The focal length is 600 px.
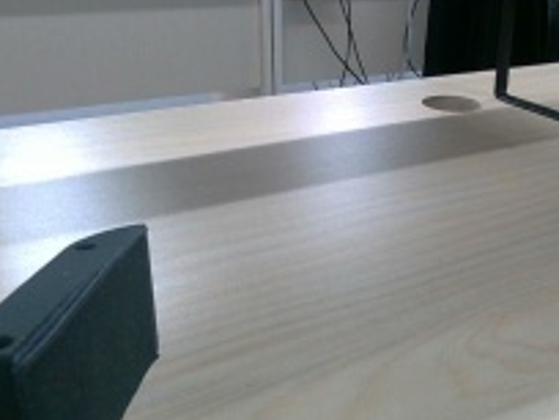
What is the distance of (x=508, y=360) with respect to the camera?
179 mm

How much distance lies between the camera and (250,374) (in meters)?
0.175

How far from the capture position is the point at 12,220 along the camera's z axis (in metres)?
0.270

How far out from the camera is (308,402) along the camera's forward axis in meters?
0.164

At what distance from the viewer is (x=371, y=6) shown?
1.509 m

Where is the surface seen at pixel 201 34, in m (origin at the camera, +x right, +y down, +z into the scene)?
(-0.174, -0.399, 1.374)

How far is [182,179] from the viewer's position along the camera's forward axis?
0.313 m

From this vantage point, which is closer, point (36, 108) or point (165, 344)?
point (165, 344)

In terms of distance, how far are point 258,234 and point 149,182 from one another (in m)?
0.082

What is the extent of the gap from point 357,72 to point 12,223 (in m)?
1.390

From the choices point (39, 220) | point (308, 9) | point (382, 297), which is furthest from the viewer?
point (308, 9)

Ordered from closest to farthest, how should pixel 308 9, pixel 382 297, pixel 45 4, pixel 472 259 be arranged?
pixel 382 297 → pixel 472 259 → pixel 45 4 → pixel 308 9

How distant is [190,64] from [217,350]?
1.280 meters

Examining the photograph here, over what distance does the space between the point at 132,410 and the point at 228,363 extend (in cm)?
3.0

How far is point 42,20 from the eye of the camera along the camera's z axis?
49.22 inches

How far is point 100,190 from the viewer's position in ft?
0.984

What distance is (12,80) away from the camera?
1280 mm

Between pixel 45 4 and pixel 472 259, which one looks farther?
pixel 45 4

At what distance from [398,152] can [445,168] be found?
35mm

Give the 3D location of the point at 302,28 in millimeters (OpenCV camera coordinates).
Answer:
(60, -443, 1455)

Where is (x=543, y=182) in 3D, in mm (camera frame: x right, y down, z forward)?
(146, -15, 315)

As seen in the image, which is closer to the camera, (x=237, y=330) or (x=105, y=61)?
(x=237, y=330)

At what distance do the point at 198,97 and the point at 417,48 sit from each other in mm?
622
